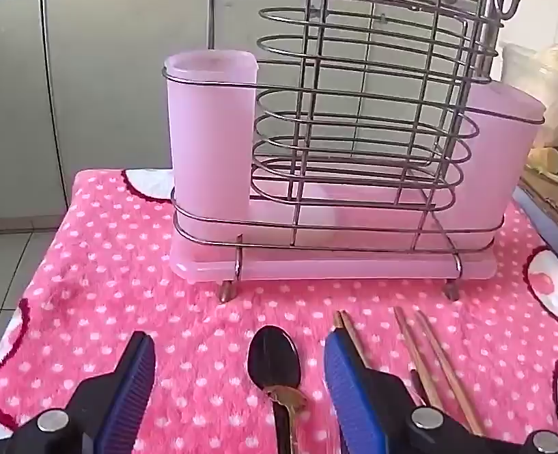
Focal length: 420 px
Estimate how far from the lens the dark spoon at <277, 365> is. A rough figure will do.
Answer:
That's 25cm.
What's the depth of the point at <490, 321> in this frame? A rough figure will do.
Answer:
Close to 31cm.
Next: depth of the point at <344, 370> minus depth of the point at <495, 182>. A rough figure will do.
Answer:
Depth difference is -18cm.
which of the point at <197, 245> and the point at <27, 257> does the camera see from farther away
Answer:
The point at <27, 257> is more distant.
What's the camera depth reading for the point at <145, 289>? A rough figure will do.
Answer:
Estimated at 30cm.
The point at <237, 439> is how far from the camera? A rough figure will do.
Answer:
Maybe 22cm.
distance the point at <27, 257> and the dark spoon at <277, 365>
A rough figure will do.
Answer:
Looks like 103cm.
